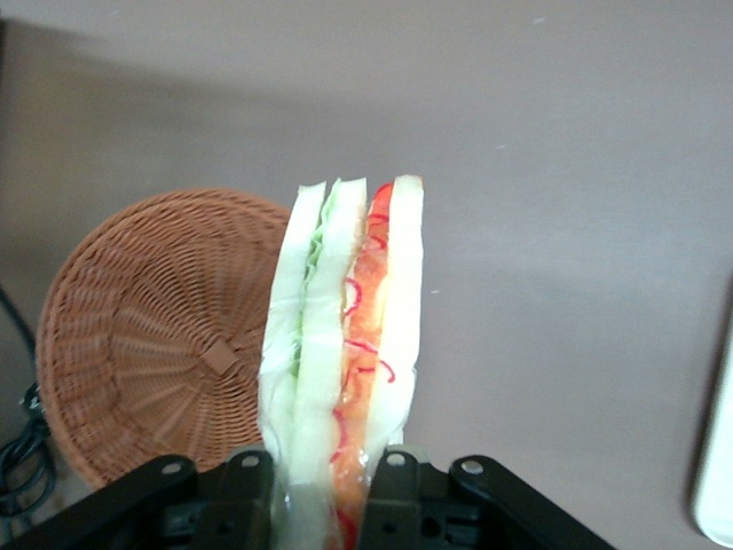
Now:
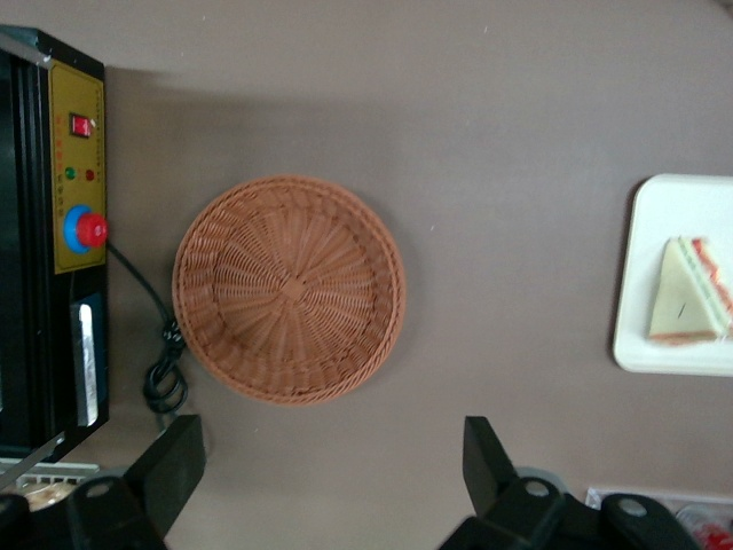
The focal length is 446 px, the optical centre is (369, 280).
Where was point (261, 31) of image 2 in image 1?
out of view
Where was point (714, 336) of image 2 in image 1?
out of view
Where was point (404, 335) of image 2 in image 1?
hidden
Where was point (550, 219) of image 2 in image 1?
[609, 299]
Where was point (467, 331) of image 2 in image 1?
[471, 449]
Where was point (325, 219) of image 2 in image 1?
hidden
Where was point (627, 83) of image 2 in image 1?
out of view
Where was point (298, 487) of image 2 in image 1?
out of view
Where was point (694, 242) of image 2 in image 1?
out of view
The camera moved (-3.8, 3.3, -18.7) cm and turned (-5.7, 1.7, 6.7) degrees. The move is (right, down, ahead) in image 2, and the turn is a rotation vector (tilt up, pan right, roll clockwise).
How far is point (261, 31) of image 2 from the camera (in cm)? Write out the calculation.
Match in image 1: out of view, so can't triangulate
Depth by eye: about 55.5 cm
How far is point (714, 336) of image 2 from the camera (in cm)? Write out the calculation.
Match in image 1: out of view, so can't triangulate
Depth by eye: about 52.2 cm
